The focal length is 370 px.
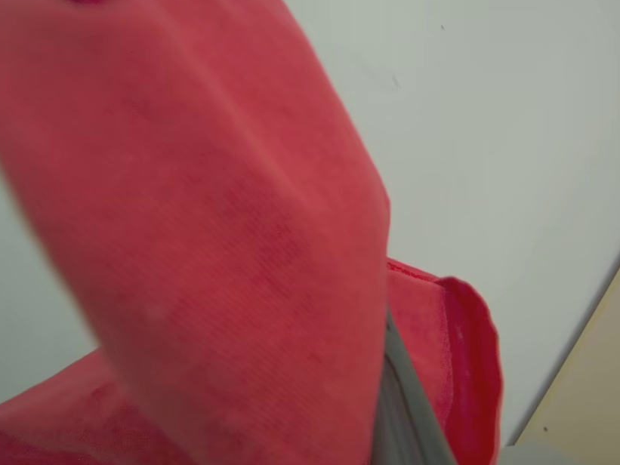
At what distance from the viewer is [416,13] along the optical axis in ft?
1.46

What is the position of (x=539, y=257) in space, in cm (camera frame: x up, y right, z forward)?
(-4.4, 40.9, 62.4)

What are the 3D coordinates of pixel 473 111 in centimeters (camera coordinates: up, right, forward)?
(17.3, 22.9, 51.0)

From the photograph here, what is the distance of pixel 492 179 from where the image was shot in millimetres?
551

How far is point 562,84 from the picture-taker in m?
0.52

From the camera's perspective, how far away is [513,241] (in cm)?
59.8

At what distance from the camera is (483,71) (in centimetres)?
48.8

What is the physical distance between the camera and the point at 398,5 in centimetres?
43.7

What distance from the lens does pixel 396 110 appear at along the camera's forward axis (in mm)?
483

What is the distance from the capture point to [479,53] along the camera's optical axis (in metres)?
0.48

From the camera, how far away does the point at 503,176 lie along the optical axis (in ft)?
1.80

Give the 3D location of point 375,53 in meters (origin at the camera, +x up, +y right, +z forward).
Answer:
(0.218, 0.078, 0.449)

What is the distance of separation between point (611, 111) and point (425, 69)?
340 millimetres
